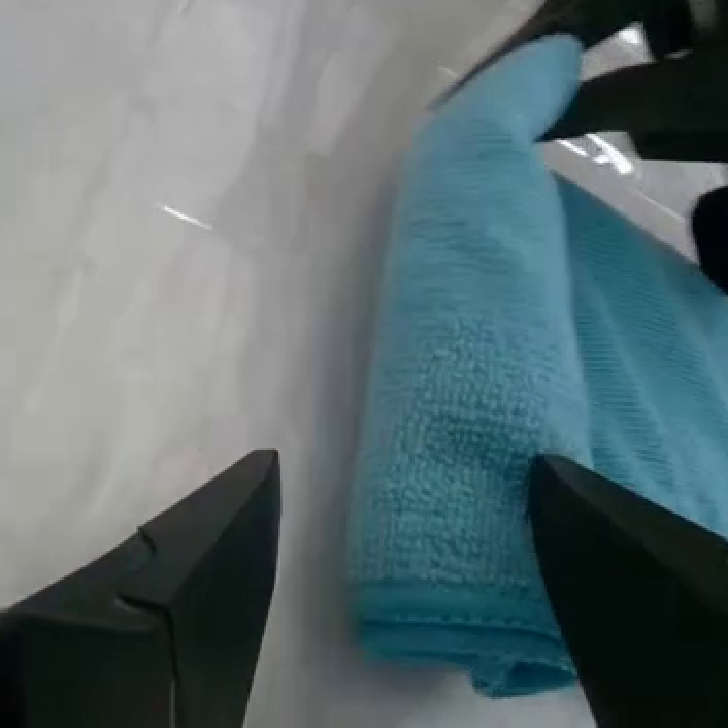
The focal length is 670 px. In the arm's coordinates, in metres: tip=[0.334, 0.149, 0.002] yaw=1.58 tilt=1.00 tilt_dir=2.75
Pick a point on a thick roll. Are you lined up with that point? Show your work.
Thick roll: at (467, 432)
Going straight down, the gripper lands at: (402, 479)
Offset right in the picture ≈ 0.009 m
Offset up in the picture ≈ 0.008 m
Picture right, in the arm's axes = (cos(yaw), sin(yaw)) = (cos(1.58), sin(1.58)) = (-0.009, 1.000)
Picture up, in the arm's axes = (-sin(yaw), cos(yaw)) = (-1.000, -0.009)
Move = offset right × picture right + offset up × picture up = 0.009 × (-0.009, 1.000) + 0.008 × (-1.000, -0.009) = (-0.008, 0.009) m
Target = tip + move = (0.334, 0.149) + (-0.008, 0.009) = (0.326, 0.158) m
Distance to move = √((-0.008)² + 0.009²) = 0.012 m
Lined up (within 0.02 m)? 0.012 < 0.02, so yes
